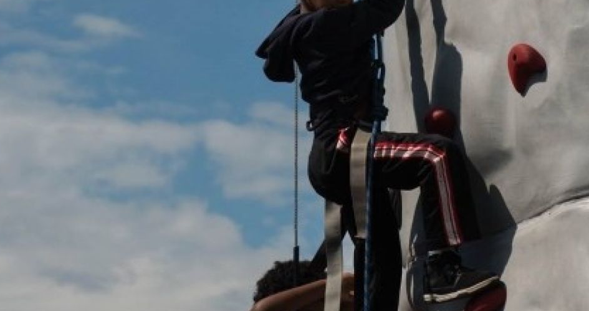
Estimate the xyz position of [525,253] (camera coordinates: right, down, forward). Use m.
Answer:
(0.85, 0.36, 5.81)

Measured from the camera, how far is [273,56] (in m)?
6.84

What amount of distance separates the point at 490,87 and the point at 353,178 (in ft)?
2.25

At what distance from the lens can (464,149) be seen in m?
6.29

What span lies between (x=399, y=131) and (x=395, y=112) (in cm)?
16

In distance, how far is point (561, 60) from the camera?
5.55 meters

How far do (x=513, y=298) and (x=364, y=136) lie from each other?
99 cm

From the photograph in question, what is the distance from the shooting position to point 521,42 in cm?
588

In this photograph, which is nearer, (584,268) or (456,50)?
(584,268)

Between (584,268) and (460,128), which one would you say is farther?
(460,128)

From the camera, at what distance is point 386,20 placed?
6.58 meters

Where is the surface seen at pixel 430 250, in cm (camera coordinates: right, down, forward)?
(54, 38, 627)

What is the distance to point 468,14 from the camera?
6.36m

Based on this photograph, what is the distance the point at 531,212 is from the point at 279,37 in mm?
1557

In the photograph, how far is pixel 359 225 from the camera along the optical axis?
6.49 m

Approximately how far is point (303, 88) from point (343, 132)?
0.37 metres

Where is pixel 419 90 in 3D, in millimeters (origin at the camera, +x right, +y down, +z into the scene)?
(537, -279, 6812)

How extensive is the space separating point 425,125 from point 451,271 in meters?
0.70

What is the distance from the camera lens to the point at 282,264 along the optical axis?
8.27 m

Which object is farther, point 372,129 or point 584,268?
point 372,129

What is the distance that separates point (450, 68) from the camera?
646 centimetres
